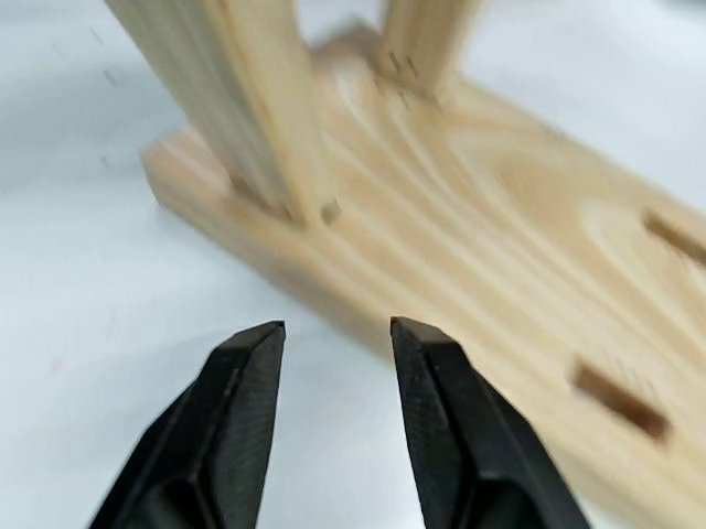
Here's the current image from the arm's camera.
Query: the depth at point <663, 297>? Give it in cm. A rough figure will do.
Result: 15 centimeters
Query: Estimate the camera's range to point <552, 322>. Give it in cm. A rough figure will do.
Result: 14 centimeters
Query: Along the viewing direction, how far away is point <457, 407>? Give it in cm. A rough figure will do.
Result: 6 centimeters
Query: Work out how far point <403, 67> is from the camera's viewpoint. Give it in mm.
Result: 186 millimeters
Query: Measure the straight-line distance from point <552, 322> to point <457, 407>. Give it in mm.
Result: 101 millimeters
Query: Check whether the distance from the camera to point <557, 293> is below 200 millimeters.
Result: yes
